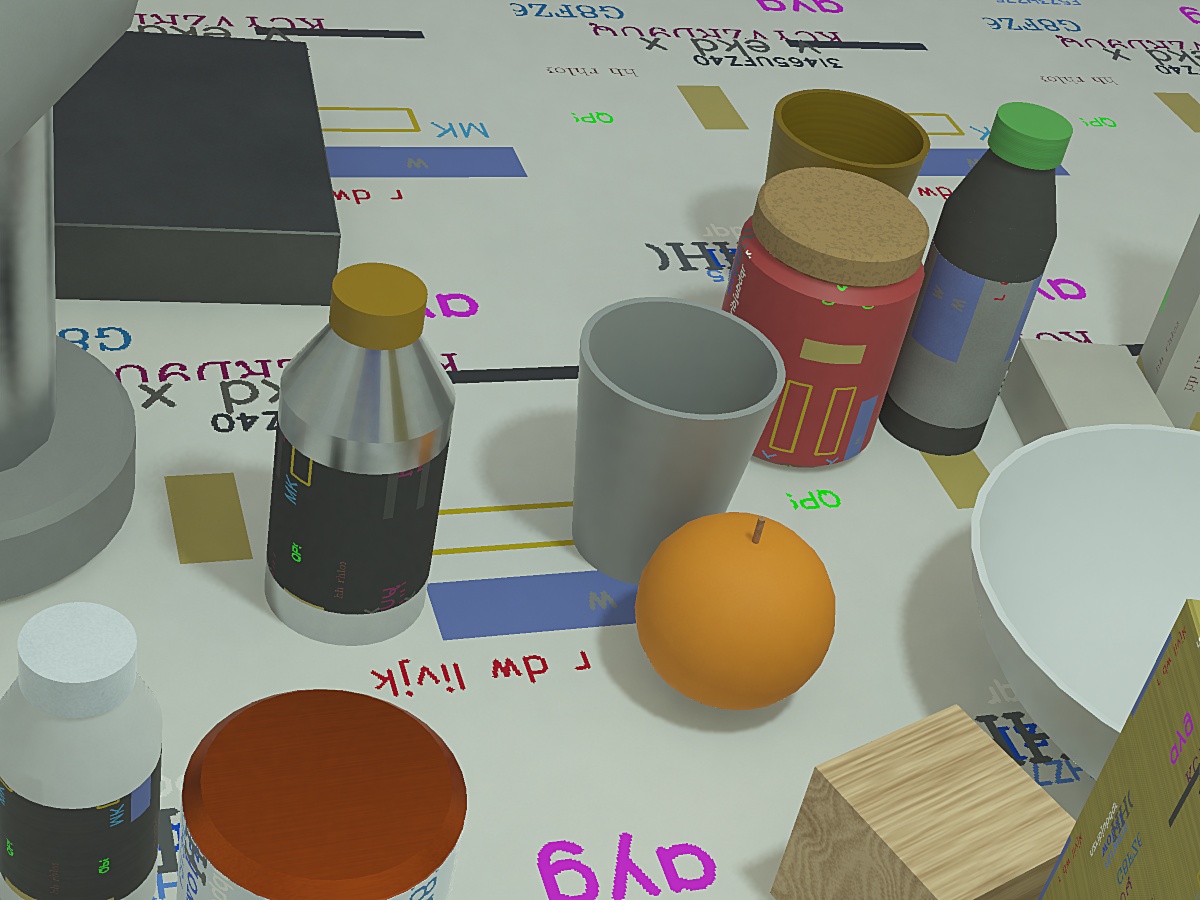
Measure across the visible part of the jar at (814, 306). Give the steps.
True size ≈ 12.1 cm
Edges: (765, 459), (858, 174)
Size in the image = √((858 − 765)² + (459 − 174)²) = 300 px
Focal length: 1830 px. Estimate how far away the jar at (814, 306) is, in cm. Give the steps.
Distance = focal length × true size ÷ size in the image = 1830 × 12.1 ÷ 300 = 73.8 cm
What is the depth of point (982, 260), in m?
0.72
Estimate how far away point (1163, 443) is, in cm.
70.9
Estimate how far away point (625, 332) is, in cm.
67.6
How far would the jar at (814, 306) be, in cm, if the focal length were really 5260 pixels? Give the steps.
Distance = focal length × true size ÷ size in the image = 5260 × 12.1 ÷ 300 = 212.2 cm
